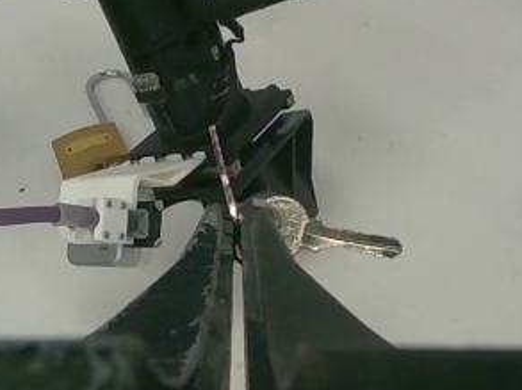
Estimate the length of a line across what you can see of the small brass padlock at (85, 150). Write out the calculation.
Physical size ≈ 5.5 cm
Endpoints: (57, 160), (121, 139)
Apparent size = √((121 - 57)² + (160 - 139)²) = 67 px
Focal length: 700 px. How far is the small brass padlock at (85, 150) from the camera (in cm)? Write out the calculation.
Distance from the camera = focal length · physical size / apparent size = 700 · 5.5 / 67 = 57.5 cm
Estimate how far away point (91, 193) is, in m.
0.350
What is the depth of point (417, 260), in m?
0.493
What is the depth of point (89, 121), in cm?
62.5
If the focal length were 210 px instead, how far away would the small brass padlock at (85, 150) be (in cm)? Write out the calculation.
Distance from the camera = focal length · physical size / apparent size = 210 · 5.5 / 67 = 17.2 cm
